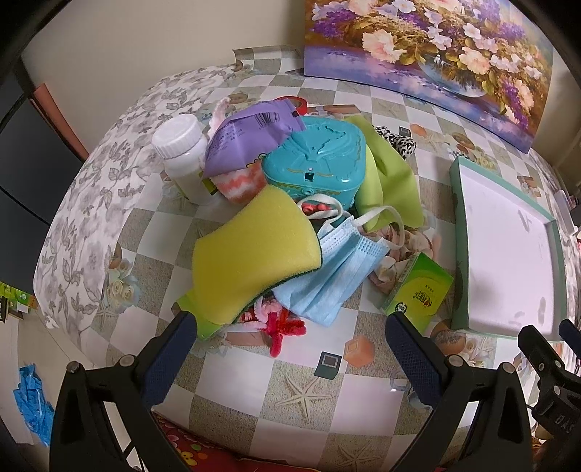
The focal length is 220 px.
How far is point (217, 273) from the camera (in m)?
0.155
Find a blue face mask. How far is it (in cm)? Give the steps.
Pixel: (334, 268)
Edge pixels: (316, 322), (355, 219)
Span in the image = √((355 - 316)² + (322 - 219)²) = 110 px
Real span ≈ 8.9 cm
Distance = focal length × real span / span in the image = 220 × 8.9 / 110 = 17.8 cm
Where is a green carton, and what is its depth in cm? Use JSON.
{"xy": [417, 286], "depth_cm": 16.9}
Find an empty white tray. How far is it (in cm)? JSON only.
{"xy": [459, 225], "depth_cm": 20.7}
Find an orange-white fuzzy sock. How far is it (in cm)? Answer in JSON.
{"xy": [239, 181], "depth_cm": 21.1}
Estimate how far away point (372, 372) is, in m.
0.176
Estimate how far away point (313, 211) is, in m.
0.175
